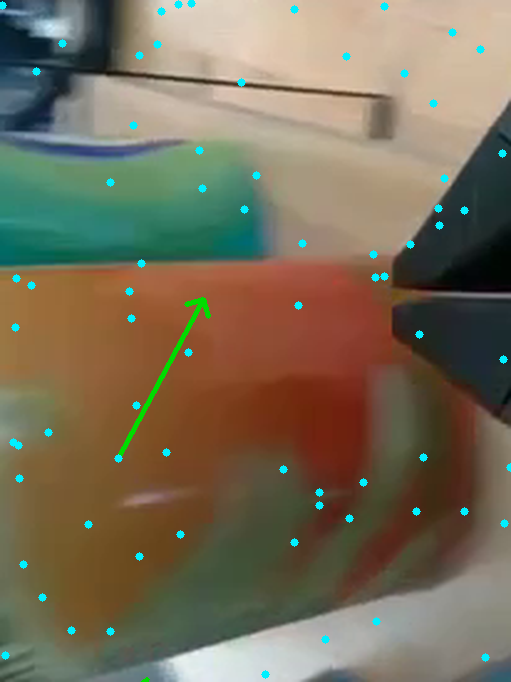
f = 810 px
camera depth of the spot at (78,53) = 0.75 m
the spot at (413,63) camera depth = 0.37 m
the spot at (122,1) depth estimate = 0.72 m
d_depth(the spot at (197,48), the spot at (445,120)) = 0.23 m
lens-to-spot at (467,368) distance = 0.08 m
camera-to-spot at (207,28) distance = 0.57 m
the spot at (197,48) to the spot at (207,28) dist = 0.02 m
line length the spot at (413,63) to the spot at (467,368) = 0.33 m
